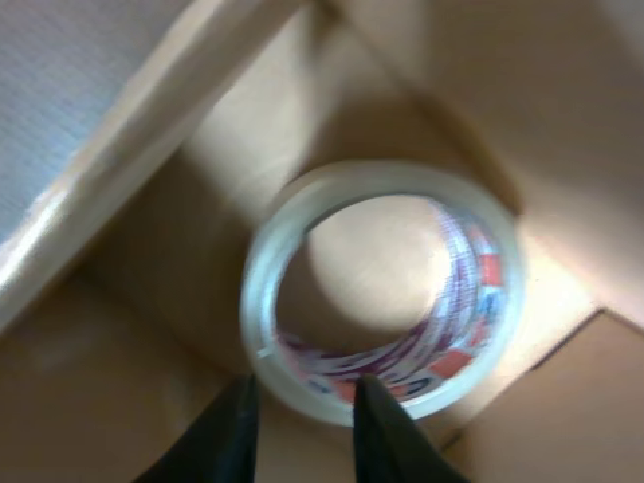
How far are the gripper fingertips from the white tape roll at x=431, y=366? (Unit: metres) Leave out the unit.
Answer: 0.086
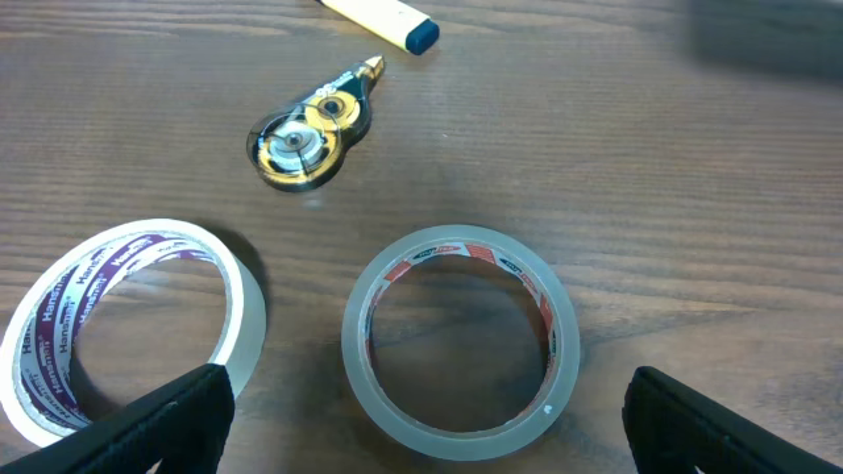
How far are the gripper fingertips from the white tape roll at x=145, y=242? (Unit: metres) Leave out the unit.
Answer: 0.156
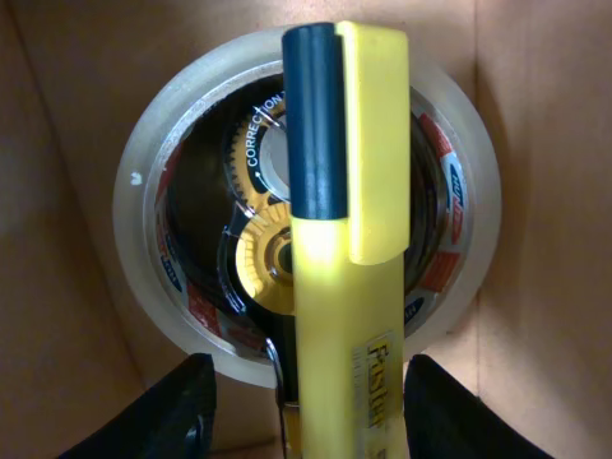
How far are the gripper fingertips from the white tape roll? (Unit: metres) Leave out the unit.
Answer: 0.071
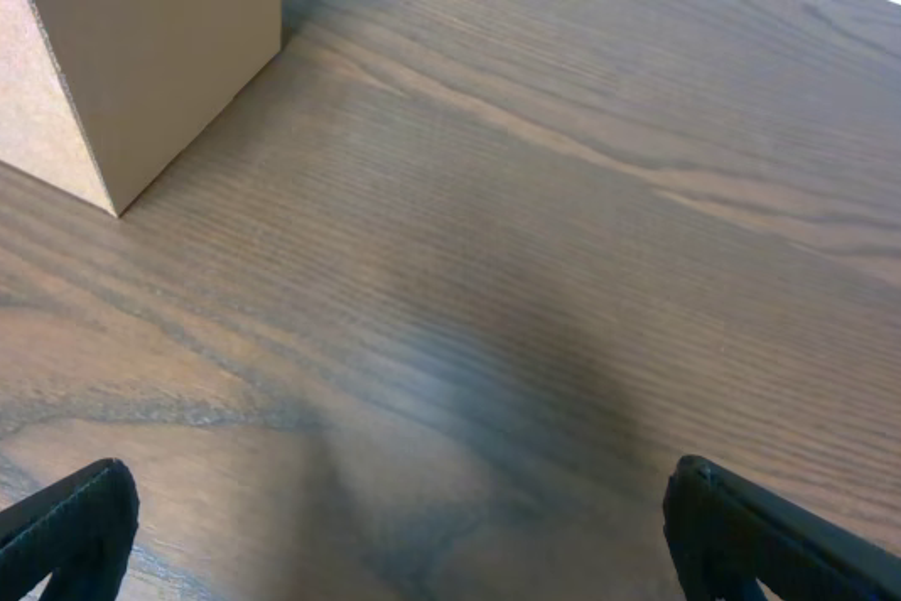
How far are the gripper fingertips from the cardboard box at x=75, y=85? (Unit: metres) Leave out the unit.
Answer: 0.165
